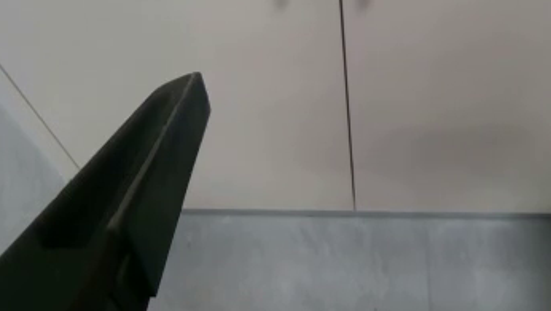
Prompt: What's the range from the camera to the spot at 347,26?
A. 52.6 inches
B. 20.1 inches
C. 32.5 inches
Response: B. 20.1 inches

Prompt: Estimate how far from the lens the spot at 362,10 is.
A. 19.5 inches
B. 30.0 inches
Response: A. 19.5 inches

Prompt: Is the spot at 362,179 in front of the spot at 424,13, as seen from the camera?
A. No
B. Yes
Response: A. No

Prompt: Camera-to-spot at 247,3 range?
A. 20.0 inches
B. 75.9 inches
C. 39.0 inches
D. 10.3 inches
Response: A. 20.0 inches

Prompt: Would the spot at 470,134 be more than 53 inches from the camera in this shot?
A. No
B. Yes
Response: A. No

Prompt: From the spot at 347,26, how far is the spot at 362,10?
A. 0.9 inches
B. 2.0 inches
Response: A. 0.9 inches

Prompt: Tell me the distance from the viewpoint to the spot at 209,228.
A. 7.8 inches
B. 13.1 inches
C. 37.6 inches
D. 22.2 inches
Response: C. 37.6 inches

